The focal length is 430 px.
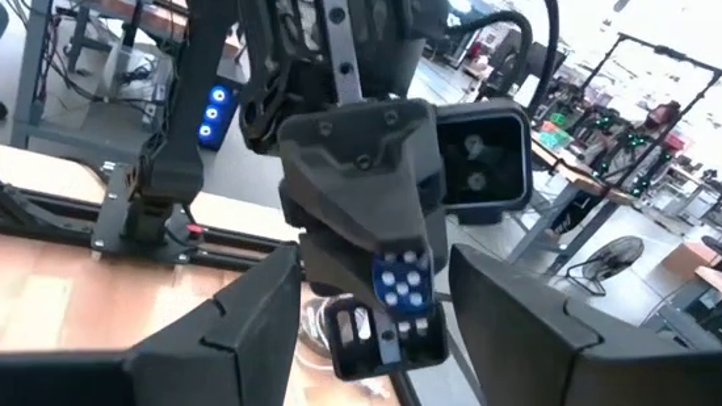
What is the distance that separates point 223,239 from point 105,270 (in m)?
0.179

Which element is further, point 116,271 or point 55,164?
point 55,164

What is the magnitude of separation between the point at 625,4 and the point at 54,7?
499.7cm

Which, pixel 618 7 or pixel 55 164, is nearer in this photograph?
pixel 55 164

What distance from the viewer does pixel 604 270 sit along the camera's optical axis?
3589 millimetres

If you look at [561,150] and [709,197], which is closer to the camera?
[561,150]

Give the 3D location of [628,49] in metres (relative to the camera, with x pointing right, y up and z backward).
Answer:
(2.407, 1.387, -3.895)

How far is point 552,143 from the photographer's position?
352.8cm

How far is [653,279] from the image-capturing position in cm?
379.2

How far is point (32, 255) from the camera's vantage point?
19.77 inches

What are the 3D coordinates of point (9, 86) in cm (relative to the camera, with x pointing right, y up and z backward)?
(-169.8, 56.4, -194.9)

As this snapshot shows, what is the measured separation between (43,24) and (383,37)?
5.846 feet

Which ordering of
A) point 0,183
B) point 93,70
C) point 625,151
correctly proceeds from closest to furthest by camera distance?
point 0,183
point 93,70
point 625,151

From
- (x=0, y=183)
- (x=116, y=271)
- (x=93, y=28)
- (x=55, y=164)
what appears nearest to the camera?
(x=0, y=183)

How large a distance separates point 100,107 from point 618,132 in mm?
3726

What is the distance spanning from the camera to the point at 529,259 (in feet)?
11.763

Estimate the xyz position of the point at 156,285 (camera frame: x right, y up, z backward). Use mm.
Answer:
(-273, -111, -560)

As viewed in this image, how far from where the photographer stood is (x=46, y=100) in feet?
5.958

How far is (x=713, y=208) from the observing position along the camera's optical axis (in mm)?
3910

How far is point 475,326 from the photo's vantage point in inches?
3.64

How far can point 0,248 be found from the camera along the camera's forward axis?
19.20 inches

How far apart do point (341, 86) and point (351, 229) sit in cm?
7.7

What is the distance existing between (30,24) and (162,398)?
6.280ft
